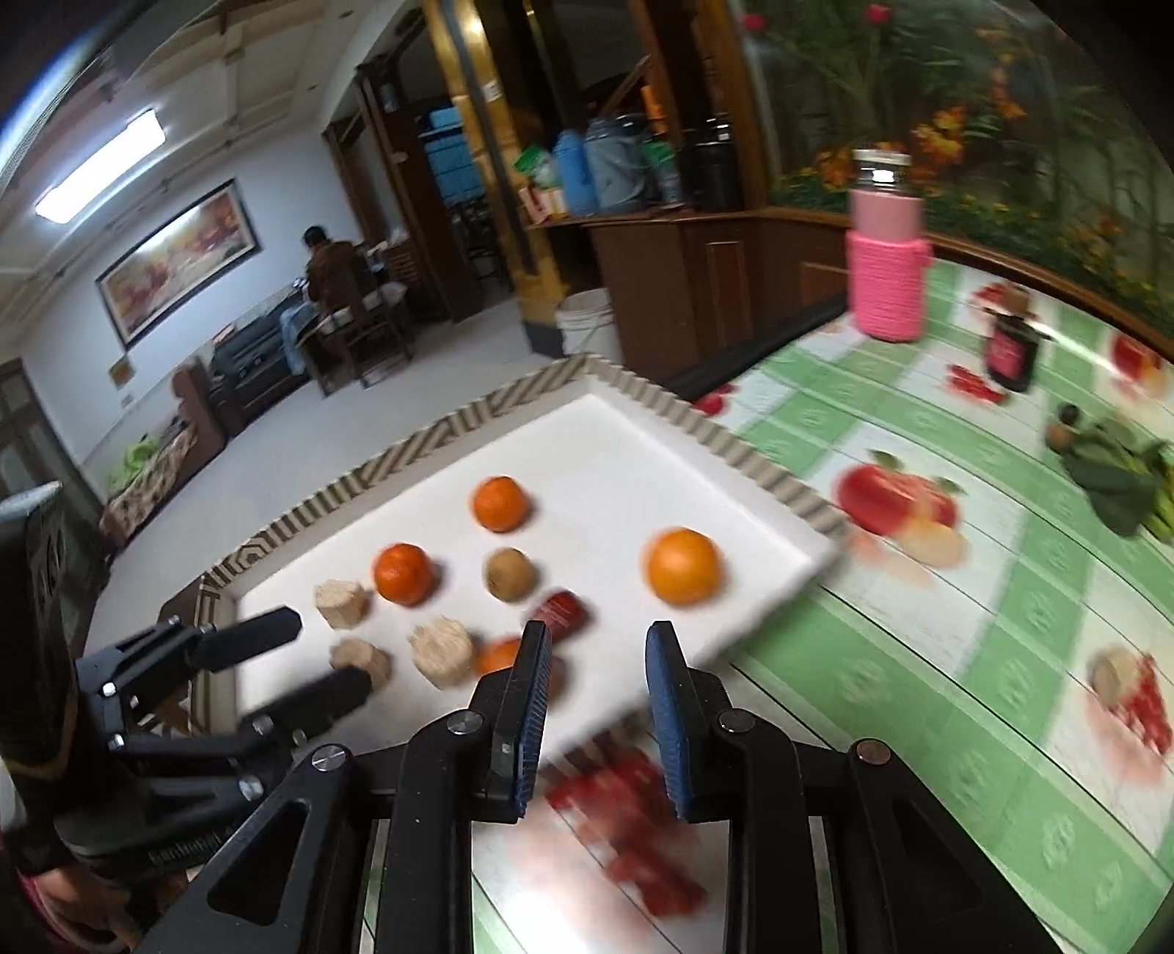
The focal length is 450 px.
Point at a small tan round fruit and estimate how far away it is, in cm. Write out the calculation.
Position in the image: (511, 577)
Edges: (496, 550), (521, 599)
Size in the image = sqrt((521 - 496)**2 + (599 - 550)**2) = 55 px
Real size ~ 2.6 cm
Depth = focal length * real size / size in the image = 450 * 2.6 / 55 = 21.3 cm
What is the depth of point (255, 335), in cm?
330.6
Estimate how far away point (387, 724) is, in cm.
18.3
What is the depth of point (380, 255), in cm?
328.6
